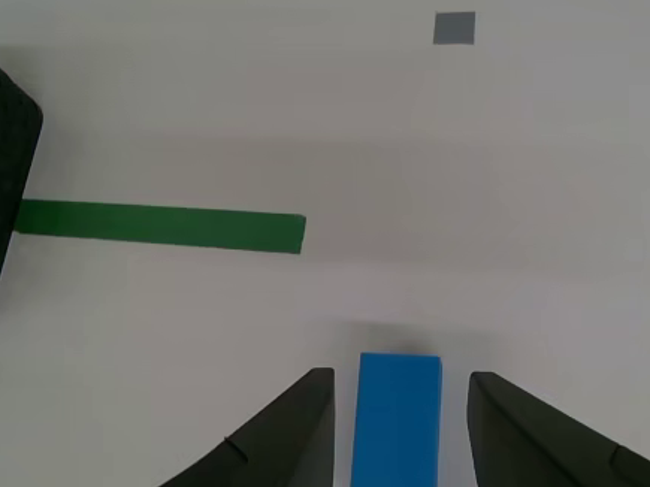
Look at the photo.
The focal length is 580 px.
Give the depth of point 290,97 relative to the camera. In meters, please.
0.387 meters.
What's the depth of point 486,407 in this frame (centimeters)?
8.9 centimeters.
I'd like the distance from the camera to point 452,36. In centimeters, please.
37.6 centimeters.
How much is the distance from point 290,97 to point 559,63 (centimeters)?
16.9 centimeters.
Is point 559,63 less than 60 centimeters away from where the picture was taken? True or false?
True.
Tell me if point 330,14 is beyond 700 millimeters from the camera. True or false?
False.
